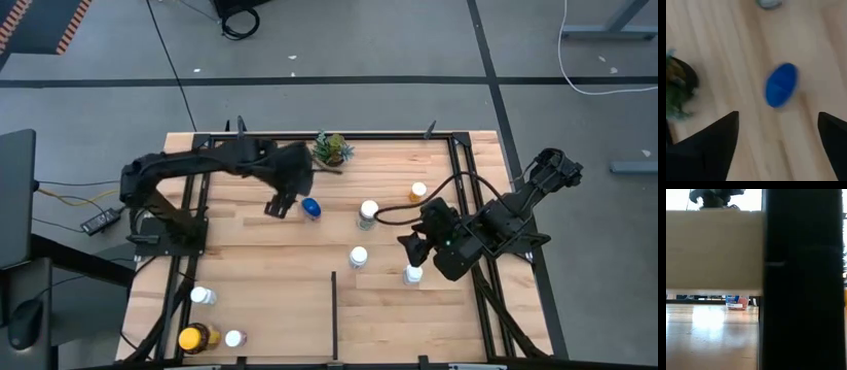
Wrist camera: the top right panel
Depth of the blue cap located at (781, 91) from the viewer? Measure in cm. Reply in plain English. The distance between the camera and the blue cap located at (781, 91) comes out to 22 centimeters.
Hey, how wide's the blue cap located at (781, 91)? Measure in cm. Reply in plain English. The breadth of the blue cap located at (781, 91) is about 4 centimeters.
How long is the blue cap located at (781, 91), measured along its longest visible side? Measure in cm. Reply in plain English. The longest visible dimension of the blue cap located at (781, 91) is 6 centimeters.
